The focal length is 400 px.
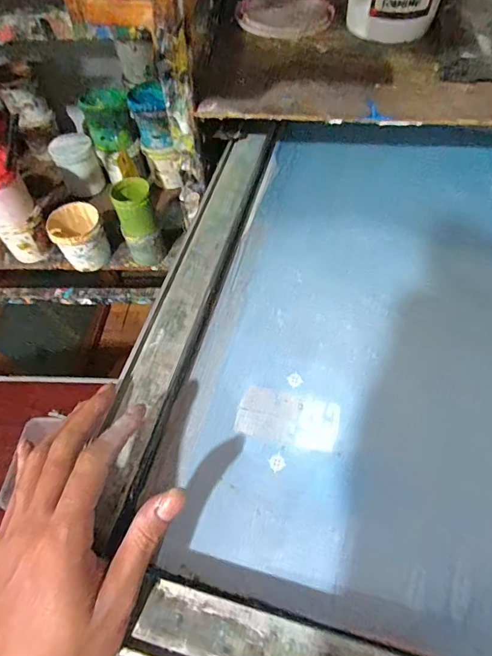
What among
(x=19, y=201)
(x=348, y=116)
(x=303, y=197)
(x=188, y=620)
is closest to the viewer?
(x=188, y=620)

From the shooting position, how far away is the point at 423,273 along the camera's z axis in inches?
15.52

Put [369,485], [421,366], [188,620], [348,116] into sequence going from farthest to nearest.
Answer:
[348,116] → [421,366] → [369,485] → [188,620]

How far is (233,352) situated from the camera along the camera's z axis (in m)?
0.351

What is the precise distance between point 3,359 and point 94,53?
0.982 meters

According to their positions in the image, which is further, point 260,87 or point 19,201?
point 19,201

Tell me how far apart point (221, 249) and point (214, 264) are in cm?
1.9

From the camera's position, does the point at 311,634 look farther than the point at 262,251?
No

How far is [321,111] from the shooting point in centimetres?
39.7

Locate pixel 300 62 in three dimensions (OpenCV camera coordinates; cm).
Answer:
(6.3, -30.7, 45.9)

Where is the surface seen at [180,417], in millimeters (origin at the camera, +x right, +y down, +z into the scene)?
(-53, 73, 325)

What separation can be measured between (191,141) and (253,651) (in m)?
0.435

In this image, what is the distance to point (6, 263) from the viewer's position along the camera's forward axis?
42.01 inches

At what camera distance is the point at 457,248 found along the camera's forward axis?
41.6cm

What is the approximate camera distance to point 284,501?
28.9 cm

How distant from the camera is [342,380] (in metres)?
0.330

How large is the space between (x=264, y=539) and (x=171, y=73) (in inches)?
15.82

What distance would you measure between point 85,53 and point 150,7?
3.927 ft

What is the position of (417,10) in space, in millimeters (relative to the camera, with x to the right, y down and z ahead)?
(200, -371, 460)

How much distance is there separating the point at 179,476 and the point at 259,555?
0.078 m

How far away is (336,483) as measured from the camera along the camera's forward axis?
0.294m

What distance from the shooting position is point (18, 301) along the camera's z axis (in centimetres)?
105.6
